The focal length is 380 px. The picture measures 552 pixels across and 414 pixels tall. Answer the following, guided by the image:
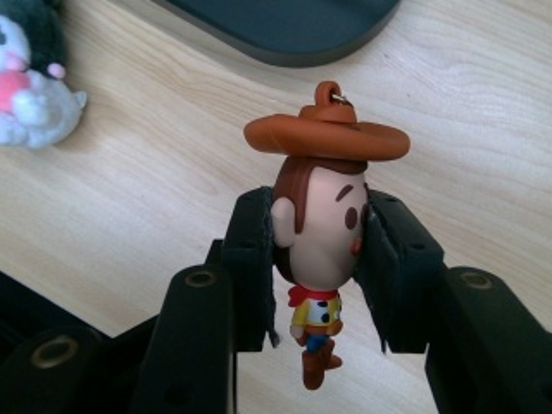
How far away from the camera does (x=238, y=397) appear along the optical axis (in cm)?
27.5

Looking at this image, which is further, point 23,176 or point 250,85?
point 23,176

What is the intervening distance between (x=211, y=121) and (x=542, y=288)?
25.6 centimetres

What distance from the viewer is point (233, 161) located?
10.48 inches

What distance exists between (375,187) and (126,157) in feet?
0.587

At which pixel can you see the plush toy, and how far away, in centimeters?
(6, 69), 23.2 centimeters

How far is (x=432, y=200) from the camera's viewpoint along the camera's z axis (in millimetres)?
253

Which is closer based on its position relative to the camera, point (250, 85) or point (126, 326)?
point (250, 85)

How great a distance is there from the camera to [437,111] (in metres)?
0.249

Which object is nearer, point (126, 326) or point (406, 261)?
point (406, 261)

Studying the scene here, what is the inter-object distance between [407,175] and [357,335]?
118mm

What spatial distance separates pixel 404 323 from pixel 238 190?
20.0cm

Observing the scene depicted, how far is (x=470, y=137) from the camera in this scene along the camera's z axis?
0.813 ft

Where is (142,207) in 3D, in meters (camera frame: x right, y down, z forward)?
(-0.097, 0.001, 0.275)

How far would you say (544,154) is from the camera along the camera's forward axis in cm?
24.4

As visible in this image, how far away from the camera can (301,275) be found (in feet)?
0.305

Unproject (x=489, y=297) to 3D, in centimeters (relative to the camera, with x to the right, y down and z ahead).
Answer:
(3.9, 1.6, 6.6)

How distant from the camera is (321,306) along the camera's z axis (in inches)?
3.65
